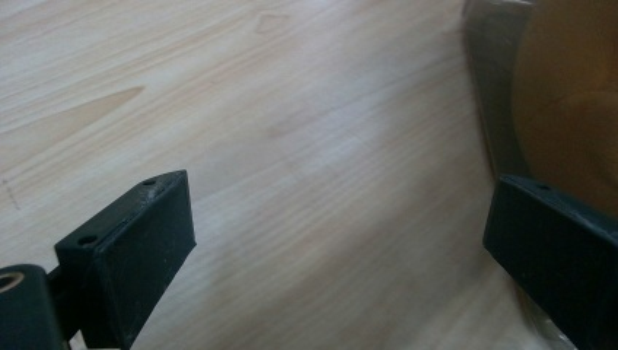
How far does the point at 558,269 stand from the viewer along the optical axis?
72 millimetres

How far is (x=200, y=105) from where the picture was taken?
0.474 ft

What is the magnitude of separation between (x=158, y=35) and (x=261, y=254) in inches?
4.80

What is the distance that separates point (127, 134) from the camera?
0.445 feet

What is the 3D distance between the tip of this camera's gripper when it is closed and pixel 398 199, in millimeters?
36

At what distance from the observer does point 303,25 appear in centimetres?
17.0

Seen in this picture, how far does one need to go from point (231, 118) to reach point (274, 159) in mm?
28

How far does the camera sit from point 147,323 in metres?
0.108

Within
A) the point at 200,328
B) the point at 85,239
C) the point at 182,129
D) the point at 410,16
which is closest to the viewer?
the point at 85,239

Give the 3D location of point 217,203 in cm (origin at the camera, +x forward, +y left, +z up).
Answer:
(12.7, 3.7, -1.1)

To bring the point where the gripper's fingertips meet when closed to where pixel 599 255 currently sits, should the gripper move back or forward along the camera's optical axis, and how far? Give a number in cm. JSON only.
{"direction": "back", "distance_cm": 5.0}

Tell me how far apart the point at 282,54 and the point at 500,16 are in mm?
136

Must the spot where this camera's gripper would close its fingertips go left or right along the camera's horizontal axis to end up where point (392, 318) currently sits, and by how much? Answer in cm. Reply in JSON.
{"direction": "right", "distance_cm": 2.1}

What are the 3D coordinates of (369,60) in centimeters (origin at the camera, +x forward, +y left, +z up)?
(16.4, -3.1, 6.0)

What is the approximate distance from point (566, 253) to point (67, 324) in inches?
4.07

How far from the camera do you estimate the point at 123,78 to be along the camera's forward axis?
147mm

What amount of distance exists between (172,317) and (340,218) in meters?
0.071

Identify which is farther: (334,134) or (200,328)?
(334,134)

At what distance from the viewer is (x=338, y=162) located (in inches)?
5.48

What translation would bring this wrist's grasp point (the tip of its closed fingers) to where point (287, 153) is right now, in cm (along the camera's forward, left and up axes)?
(2.5, 1.9, 1.7)

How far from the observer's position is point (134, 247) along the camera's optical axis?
6.8cm

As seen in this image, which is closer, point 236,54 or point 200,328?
point 200,328

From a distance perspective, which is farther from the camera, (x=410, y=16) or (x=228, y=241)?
(x=410, y=16)

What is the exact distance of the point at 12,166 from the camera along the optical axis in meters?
0.126

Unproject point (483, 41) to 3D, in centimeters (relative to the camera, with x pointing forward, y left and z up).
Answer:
(17.8, -9.8, 7.6)

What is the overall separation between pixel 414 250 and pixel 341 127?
0.203 feet

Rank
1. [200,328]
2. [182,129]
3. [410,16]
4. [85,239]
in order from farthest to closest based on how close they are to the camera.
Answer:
[410,16] → [182,129] → [200,328] → [85,239]
